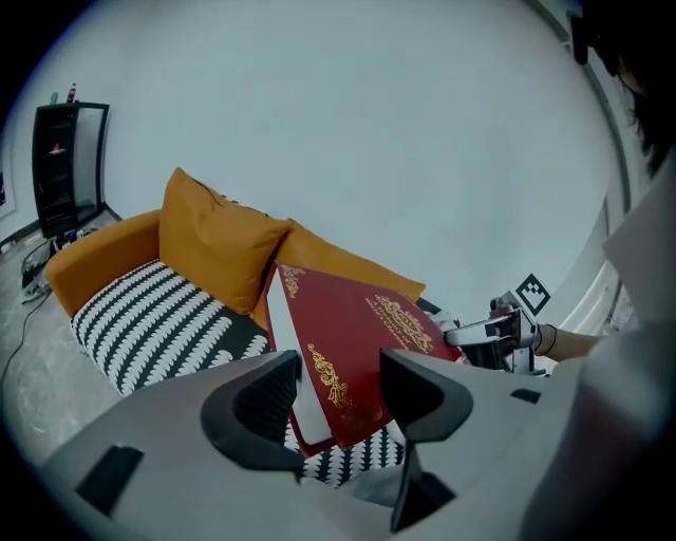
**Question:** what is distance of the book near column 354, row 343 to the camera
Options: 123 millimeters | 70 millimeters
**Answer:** 123 millimeters

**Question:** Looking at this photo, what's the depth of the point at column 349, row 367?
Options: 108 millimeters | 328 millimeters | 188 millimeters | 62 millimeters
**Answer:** 108 millimeters

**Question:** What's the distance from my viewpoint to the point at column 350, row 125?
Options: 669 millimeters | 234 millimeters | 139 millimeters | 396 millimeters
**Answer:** 396 millimeters

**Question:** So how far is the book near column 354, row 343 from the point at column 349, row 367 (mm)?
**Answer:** 20 millimeters

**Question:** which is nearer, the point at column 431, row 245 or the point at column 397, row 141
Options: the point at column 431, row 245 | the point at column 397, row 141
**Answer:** the point at column 397, row 141

